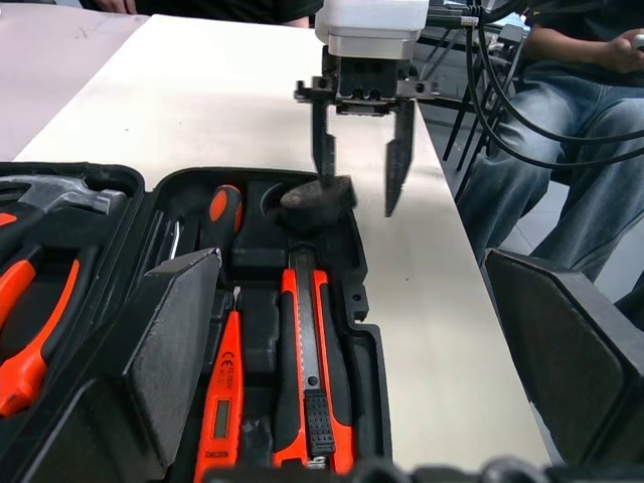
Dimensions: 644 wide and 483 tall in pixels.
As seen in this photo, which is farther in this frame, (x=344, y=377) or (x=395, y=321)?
(x=395, y=321)

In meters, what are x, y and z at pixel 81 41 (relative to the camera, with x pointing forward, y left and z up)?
(0.526, 0.319, 0.267)

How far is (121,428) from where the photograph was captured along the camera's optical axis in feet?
0.20

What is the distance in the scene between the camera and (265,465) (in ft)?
0.55

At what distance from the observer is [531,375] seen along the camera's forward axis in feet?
0.26

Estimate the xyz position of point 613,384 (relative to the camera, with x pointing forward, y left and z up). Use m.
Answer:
(0.061, -0.045, -0.022)

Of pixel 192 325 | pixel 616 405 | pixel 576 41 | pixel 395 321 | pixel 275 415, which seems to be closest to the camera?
pixel 616 405

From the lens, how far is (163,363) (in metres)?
0.07

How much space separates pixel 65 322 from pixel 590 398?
220 mm

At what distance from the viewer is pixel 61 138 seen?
35.5 centimetres

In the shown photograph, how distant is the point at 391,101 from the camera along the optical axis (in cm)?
24.3

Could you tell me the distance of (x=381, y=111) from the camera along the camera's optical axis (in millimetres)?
257

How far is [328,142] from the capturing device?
0.899ft

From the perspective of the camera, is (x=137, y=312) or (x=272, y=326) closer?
(x=137, y=312)

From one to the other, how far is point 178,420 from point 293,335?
0.468ft

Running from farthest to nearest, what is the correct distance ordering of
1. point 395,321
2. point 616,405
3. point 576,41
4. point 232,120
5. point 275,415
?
point 576,41
point 232,120
point 395,321
point 275,415
point 616,405

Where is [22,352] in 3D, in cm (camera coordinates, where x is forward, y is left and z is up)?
(18.4, 13.9, -5.2)

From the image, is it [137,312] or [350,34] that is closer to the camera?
[137,312]

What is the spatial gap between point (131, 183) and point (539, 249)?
2.955ft

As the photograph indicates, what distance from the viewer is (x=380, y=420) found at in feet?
0.60

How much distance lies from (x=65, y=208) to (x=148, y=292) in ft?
0.77

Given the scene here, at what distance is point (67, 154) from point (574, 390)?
38.7 centimetres

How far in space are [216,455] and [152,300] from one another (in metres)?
0.13
